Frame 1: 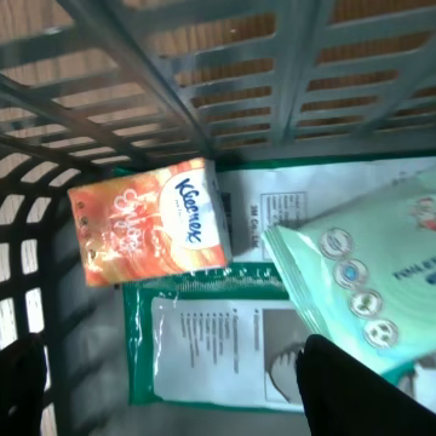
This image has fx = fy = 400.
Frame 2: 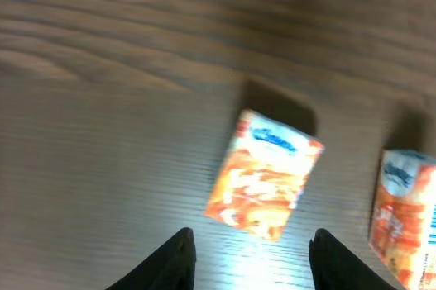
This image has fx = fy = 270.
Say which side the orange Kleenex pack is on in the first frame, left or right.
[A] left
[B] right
A

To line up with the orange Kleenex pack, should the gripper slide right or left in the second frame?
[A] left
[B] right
B

